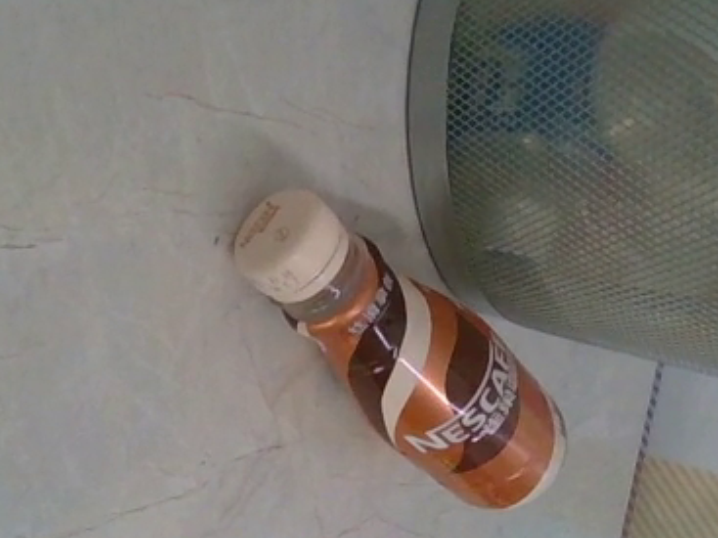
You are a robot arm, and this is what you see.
pixel column 87, row 493 depth estimate	20.3 cm
closer to camera (pixel column 544, row 87 vs pixel column 235, row 112)	pixel column 235, row 112
nearer of pixel column 660, row 53 and pixel column 486, row 208	pixel column 660, row 53
